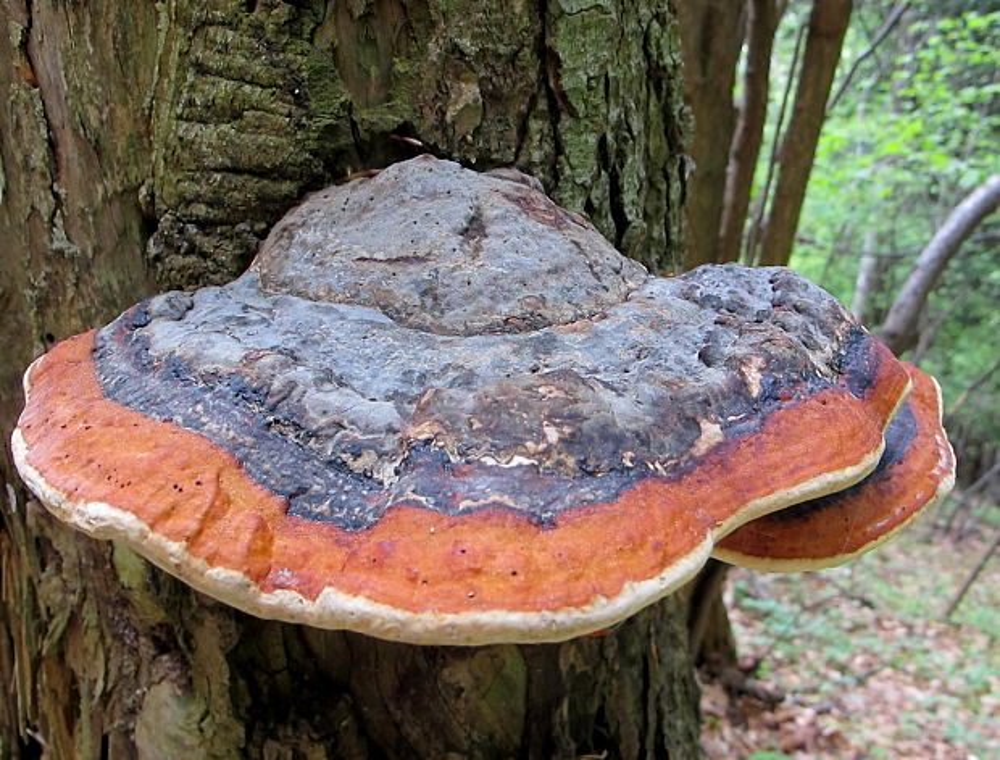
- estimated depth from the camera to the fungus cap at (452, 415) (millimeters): 241
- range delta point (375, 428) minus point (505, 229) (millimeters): -72
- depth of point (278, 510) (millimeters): 232
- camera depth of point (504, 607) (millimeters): 212
